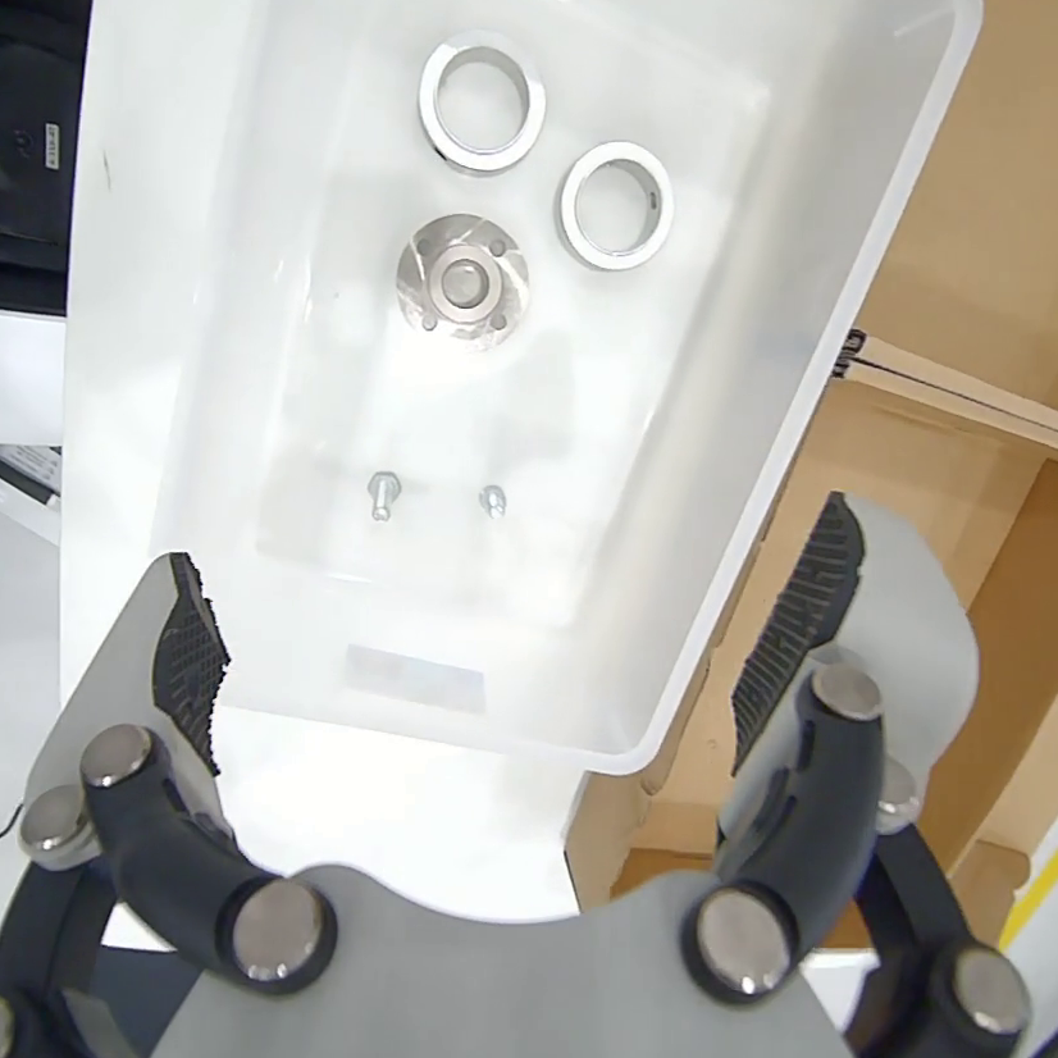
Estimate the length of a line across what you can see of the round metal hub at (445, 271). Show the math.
Real span ≈ 5.5 cm
Edge pixels: (399, 258), (529, 297)
Span in pixels = sqrt((529 - 399)^2 + (297 - 258)^2) = 136 px
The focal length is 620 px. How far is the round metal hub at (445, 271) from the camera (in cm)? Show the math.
Depth = focal length * real span / span in pixels = 620 * 5.5 / 136 = 25.1 cm
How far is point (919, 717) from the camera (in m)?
0.08
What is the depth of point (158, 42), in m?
0.22
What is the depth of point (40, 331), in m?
0.54
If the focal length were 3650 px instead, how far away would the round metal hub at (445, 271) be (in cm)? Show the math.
Depth = focal length * real span / span in pixels = 3650 * 5.5 / 136 = 147.6 cm
